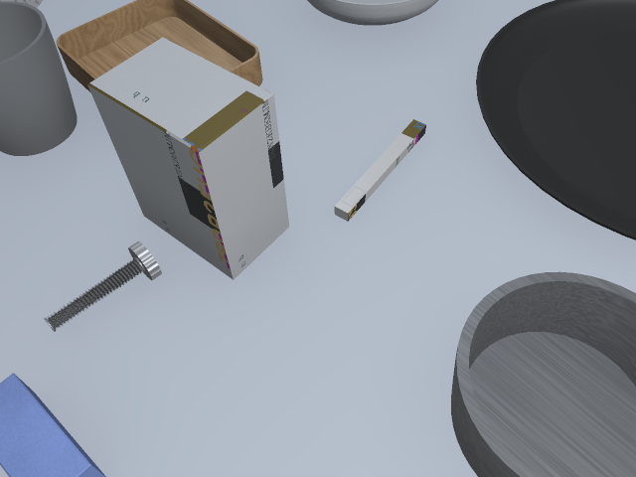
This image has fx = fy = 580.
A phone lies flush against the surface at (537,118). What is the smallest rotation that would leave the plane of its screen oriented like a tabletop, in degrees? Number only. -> 0
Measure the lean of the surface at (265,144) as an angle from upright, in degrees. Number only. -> 0
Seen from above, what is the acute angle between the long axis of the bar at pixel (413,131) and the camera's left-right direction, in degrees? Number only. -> 54
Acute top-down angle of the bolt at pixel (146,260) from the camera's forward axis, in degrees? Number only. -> 50
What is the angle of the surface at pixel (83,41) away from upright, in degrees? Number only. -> 0
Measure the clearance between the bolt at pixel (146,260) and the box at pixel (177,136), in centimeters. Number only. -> 1.7
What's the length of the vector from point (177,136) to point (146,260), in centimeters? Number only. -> 7.6
